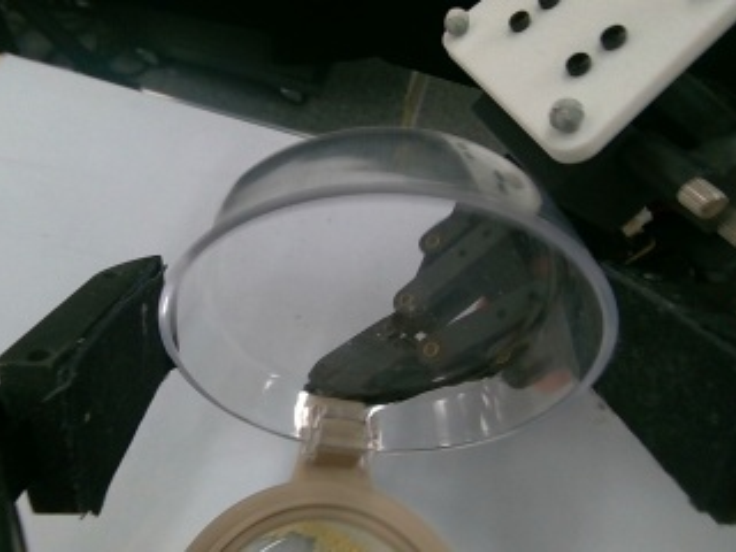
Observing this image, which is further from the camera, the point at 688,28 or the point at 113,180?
the point at 113,180

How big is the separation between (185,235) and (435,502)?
0.185 m

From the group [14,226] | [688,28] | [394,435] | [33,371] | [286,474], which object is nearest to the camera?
[33,371]

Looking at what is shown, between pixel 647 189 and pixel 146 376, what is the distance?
10.6cm

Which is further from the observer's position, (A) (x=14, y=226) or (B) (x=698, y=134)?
(A) (x=14, y=226)

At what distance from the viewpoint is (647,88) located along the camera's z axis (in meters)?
0.085

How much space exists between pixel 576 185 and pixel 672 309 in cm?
4.1

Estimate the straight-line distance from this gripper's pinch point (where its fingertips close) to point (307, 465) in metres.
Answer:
0.055

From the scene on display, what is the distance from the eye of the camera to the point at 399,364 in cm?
11.2

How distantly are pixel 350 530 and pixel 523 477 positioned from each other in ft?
0.440

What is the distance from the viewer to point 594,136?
0.285ft

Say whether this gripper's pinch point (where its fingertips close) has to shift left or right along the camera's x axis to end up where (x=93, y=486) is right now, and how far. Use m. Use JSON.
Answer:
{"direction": "left", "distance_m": 0.040}

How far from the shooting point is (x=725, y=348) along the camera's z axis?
0.070 metres

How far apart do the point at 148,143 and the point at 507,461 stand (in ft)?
0.873

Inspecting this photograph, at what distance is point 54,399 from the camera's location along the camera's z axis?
6.0cm

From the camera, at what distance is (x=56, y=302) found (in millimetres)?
233

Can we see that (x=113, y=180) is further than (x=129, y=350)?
Yes

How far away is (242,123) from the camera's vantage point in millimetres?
318

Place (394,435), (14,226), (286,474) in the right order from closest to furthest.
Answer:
1. (394,435)
2. (286,474)
3. (14,226)

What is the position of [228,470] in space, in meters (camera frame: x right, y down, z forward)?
(-0.061, 0.085, 0.212)

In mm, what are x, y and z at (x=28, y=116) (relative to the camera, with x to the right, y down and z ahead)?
(-209, -99, 288)

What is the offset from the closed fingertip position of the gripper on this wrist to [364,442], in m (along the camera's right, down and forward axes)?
(-0.001, 0.040, 0.014)

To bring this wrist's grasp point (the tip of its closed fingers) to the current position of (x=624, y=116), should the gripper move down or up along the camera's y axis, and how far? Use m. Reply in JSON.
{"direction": "up", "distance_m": 0.028}

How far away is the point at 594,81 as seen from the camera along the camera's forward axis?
90mm

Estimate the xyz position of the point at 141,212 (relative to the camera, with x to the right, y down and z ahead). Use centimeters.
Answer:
(-12.7, -3.6, 26.9)

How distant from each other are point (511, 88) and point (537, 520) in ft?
0.653

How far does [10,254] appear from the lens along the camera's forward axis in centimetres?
24.1
